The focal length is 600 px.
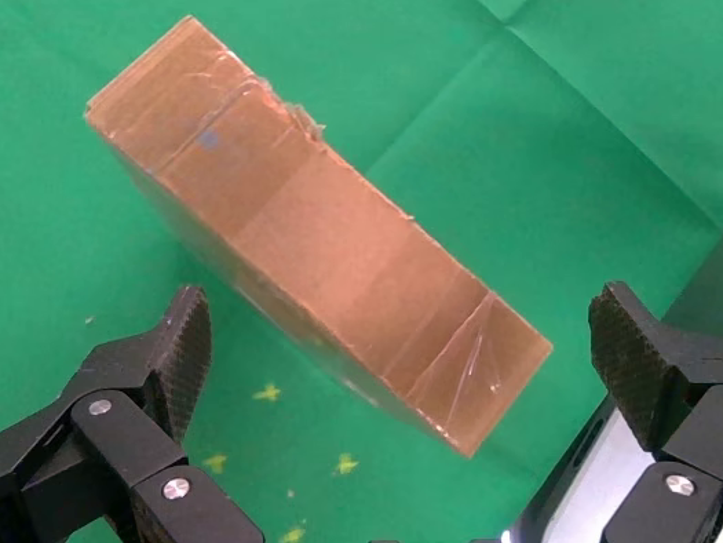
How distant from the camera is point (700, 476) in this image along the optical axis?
0.284ft

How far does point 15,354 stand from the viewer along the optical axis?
412 millimetres

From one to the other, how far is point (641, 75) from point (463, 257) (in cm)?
24.6

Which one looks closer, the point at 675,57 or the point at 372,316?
the point at 372,316

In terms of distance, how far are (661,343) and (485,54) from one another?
436 mm

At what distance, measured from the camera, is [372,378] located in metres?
0.217

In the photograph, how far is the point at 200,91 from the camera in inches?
8.24

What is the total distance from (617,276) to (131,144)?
0.437 metres

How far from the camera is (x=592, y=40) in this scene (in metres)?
0.535

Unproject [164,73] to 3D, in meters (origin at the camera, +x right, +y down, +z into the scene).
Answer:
(-0.068, -0.069, 0.208)

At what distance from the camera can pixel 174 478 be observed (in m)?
0.088

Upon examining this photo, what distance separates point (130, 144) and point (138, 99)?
16mm

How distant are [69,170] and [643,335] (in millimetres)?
415

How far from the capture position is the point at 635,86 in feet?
1.772

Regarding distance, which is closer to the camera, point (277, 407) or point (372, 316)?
point (372, 316)

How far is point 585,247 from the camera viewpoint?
1.684 feet

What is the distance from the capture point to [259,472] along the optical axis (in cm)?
43.8

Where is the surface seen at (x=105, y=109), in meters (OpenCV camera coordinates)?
(-0.087, -0.055, 0.202)

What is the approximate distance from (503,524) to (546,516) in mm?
39

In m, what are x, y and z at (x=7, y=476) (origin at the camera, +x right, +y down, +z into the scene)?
(-0.055, 0.032, 0.092)

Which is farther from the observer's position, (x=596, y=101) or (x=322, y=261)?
(x=596, y=101)
